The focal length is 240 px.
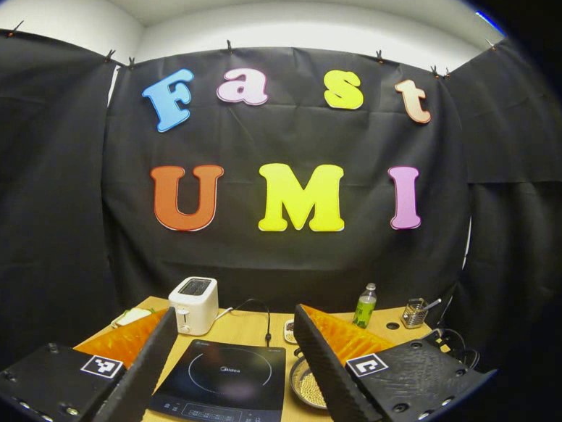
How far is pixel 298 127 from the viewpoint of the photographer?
2.985 feet

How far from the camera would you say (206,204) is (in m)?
0.874

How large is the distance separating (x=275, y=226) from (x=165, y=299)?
57.0 centimetres

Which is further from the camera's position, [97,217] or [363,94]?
[363,94]

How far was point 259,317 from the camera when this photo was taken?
0.771m

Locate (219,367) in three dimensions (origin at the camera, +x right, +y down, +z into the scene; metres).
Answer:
(-0.124, 0.426, 0.419)

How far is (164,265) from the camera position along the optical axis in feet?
2.784

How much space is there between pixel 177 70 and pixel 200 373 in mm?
1369

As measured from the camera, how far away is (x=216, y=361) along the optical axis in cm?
44.2

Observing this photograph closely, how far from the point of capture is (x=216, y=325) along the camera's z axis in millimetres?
687

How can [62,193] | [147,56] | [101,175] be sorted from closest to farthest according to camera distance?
[62,193], [101,175], [147,56]

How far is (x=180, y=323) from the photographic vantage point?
0.573m

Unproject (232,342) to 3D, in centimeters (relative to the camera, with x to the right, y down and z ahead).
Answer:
(-13.1, 45.9, 59.4)

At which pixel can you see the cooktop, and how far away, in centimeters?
[221,385], 35.5 centimeters

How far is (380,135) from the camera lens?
35.94 inches

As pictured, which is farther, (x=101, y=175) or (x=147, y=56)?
(x=147, y=56)

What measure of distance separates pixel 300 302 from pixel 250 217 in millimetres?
448

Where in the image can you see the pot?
(305,384)

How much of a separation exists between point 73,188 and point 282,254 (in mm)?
911
